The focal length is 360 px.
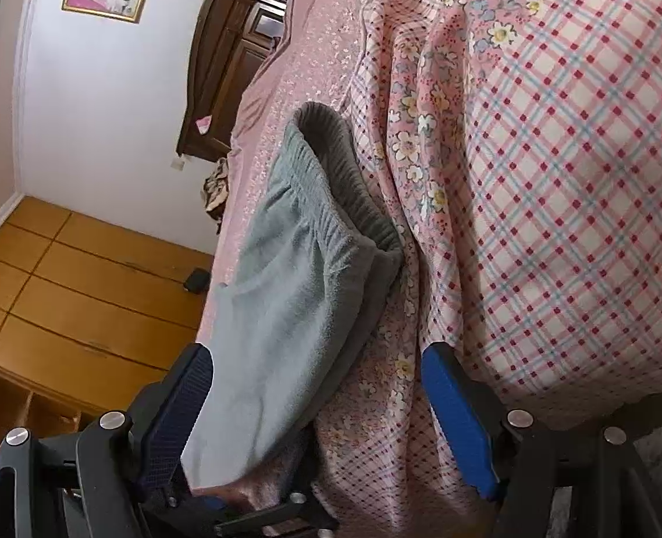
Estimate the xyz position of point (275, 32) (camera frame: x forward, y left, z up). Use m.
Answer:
(2.132, 0.385, 1.698)

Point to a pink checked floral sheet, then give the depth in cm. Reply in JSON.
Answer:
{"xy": [609, 154], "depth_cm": 11.3}

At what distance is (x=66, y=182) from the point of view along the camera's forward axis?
117.07 inches

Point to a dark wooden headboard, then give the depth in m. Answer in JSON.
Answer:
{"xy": [254, 3], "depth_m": 1.968}

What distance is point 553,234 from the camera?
14.8cm

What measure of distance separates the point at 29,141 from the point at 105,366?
252.9 centimetres

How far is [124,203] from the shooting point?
318.9 cm

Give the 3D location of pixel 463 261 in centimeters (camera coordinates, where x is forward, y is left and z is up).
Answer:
(20.3, -7.9, 0.4)

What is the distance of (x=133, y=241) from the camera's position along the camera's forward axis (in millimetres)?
3403

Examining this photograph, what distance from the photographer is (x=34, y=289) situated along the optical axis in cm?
253.1

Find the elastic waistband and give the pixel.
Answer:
[347,189]

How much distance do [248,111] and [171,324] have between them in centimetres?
205.0

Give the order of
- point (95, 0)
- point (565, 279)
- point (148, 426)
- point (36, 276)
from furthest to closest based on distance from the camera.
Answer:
1. point (36, 276)
2. point (95, 0)
3. point (565, 279)
4. point (148, 426)

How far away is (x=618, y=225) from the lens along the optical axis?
0.120 meters

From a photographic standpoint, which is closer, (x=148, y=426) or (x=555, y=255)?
(x=148, y=426)

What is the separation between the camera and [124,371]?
2572 millimetres

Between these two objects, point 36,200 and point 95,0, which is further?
point 36,200

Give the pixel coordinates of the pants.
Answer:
(295, 305)

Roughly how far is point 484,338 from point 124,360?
316.7 centimetres

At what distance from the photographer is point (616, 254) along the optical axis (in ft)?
0.407

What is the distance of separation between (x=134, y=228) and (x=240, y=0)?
257.6cm
